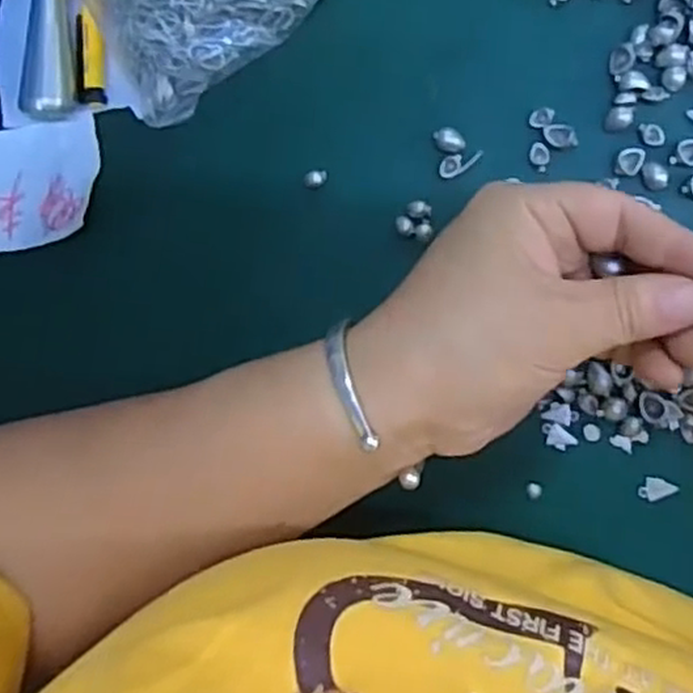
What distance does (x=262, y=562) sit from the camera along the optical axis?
256mm

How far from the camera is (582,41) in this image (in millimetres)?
297

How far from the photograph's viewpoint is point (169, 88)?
33.4cm

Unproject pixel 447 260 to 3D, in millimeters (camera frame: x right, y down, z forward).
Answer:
(31, -27, 245)

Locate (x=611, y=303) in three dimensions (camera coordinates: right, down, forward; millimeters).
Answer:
(80, -13, 236)

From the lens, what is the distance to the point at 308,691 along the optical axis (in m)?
0.21

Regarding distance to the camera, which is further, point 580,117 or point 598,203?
point 580,117

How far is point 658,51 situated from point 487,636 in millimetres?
213

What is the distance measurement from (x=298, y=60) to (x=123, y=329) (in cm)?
13.6

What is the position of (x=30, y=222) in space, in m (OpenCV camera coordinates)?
(-0.133, -0.057, 0.362)

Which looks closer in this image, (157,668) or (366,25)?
(157,668)

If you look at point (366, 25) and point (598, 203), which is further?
point (366, 25)

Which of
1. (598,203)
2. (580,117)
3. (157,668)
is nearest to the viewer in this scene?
(157,668)

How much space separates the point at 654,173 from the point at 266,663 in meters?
0.21

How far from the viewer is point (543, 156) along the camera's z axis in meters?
0.30

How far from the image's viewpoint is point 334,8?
1.045 ft

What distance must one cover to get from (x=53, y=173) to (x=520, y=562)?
0.25 m

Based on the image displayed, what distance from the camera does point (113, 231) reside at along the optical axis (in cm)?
35.5

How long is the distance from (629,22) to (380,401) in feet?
0.59

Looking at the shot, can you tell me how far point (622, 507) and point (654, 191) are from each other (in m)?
0.12

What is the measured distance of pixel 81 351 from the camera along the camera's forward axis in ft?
1.21

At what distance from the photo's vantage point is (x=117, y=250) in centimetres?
35.6

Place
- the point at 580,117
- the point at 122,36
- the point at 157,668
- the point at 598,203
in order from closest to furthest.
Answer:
the point at 157,668 < the point at 598,203 < the point at 580,117 < the point at 122,36
